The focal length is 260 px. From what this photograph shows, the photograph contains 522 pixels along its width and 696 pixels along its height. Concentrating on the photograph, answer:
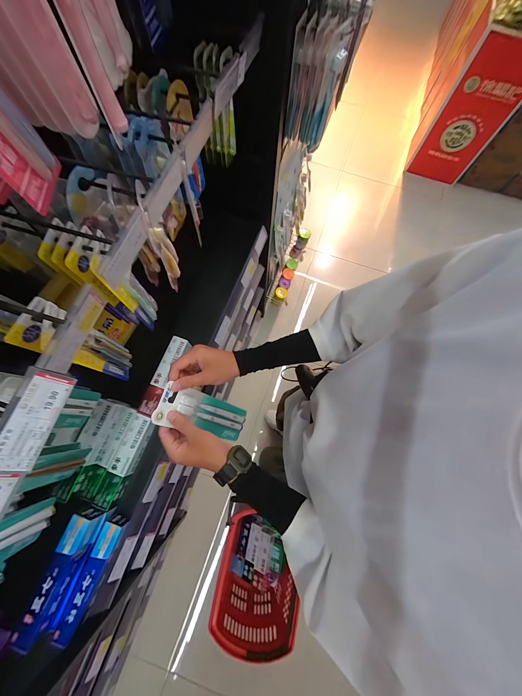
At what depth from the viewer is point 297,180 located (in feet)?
3.412

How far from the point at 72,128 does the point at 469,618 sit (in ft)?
1.963

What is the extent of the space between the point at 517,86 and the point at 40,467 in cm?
267.7

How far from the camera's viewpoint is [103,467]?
0.633 m

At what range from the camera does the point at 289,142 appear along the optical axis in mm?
723

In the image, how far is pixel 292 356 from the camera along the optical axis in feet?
1.567

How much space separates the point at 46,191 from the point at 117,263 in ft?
0.342

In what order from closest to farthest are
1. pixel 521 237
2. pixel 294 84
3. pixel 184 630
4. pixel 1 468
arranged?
pixel 521 237, pixel 1 468, pixel 294 84, pixel 184 630

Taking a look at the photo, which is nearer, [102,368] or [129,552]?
[102,368]

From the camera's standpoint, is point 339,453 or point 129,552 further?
point 129,552

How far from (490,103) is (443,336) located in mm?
2394

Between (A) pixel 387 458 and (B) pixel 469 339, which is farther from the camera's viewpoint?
(A) pixel 387 458

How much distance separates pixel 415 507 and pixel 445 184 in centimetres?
262.9

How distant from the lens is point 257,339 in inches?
84.95

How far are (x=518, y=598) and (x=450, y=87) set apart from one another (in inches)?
100.50

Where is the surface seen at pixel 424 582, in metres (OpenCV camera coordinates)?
(0.127, 0.182, 0.198)

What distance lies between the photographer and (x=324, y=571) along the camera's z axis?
35.2 centimetres

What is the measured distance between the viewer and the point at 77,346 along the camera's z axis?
30.5 cm

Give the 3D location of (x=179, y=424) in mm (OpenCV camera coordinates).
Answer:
(-129, 122, 407)

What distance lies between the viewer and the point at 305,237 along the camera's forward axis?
1.436 metres

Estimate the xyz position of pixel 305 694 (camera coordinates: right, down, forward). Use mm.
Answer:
(208, 1633, 1204)

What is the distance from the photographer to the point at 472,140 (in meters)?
1.788

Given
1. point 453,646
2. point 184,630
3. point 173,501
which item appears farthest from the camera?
point 184,630
